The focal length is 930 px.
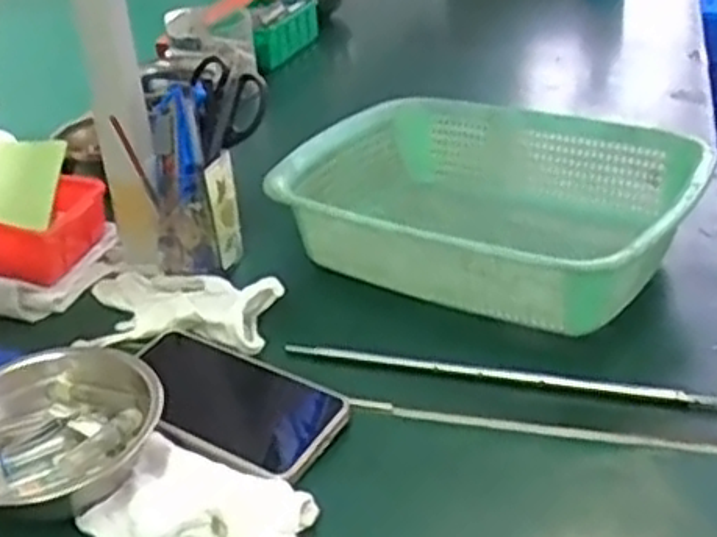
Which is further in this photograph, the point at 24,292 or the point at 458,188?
the point at 458,188

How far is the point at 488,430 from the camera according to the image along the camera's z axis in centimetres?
55.7

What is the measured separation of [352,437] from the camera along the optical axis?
55.1 cm

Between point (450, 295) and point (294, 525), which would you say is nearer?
point (294, 525)

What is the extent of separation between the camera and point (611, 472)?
53.1 centimetres

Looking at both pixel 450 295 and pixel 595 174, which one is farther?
pixel 595 174

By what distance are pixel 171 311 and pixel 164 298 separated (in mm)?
28

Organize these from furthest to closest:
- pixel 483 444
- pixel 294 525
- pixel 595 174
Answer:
pixel 595 174 > pixel 483 444 > pixel 294 525

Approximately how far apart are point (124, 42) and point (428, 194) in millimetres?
283

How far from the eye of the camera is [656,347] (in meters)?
0.65

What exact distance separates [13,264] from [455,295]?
34.0 centimetres

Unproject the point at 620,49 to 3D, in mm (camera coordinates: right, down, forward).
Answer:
(360, -301, 1284)

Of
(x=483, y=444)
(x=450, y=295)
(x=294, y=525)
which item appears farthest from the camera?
(x=450, y=295)

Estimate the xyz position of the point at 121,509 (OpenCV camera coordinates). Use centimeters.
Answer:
(-12.9, 13.1, 50.2)

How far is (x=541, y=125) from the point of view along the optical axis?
2.449ft

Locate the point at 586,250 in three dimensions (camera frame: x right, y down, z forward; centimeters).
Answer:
(18.0, -1.4, 74.1)

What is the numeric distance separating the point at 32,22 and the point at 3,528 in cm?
68.8

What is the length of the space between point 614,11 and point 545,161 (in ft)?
2.08

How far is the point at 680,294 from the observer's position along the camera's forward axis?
0.68 metres

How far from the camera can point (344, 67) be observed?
1280 mm

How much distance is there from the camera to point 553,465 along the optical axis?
1.764 feet

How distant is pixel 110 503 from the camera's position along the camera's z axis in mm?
505

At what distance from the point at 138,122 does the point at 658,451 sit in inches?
16.46
